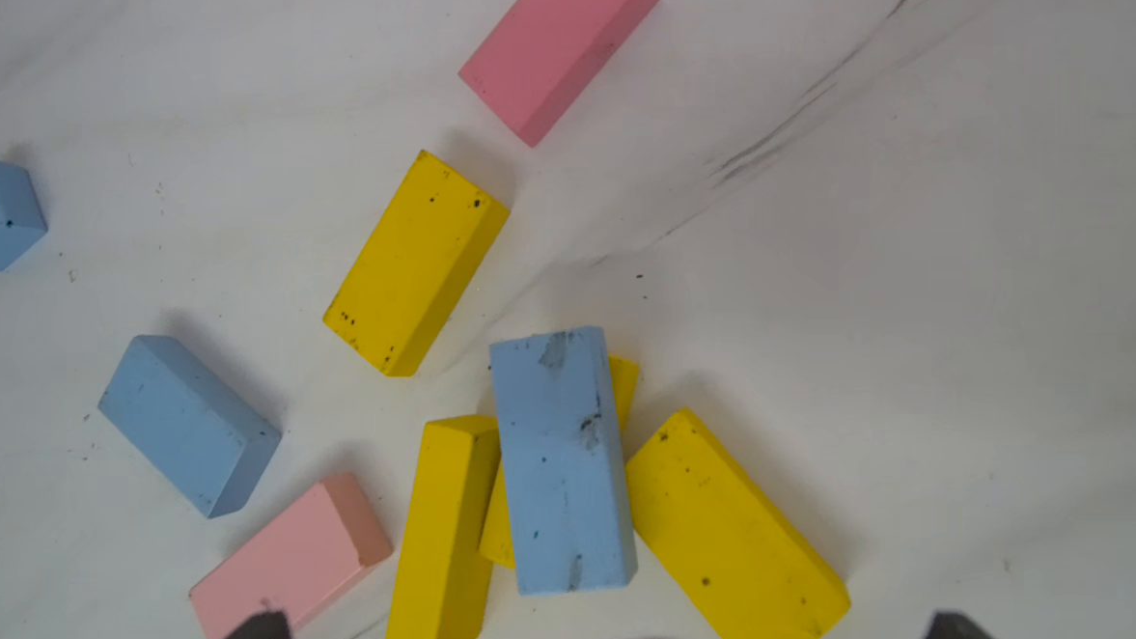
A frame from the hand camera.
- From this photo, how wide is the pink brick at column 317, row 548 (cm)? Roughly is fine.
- 3cm.
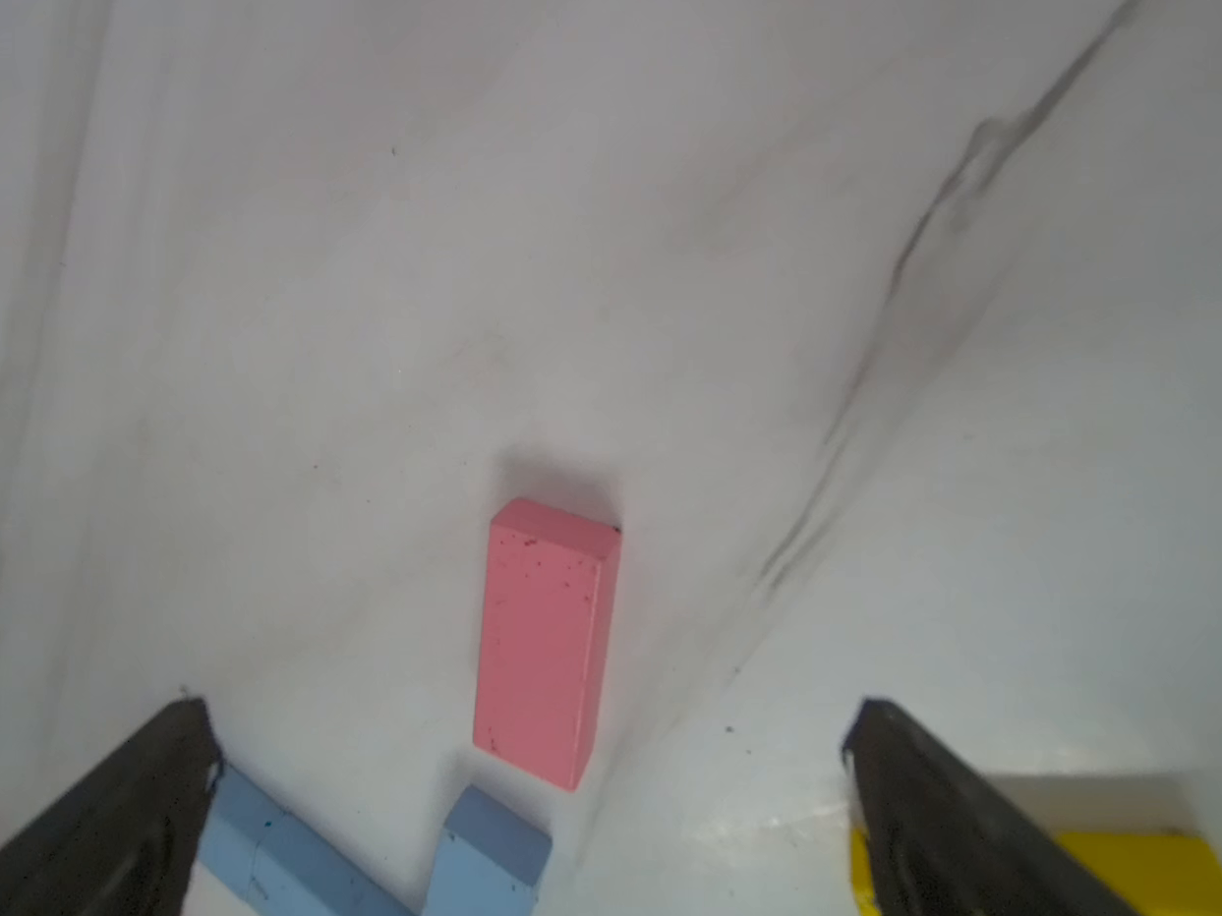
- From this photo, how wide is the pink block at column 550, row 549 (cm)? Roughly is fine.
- 3cm.
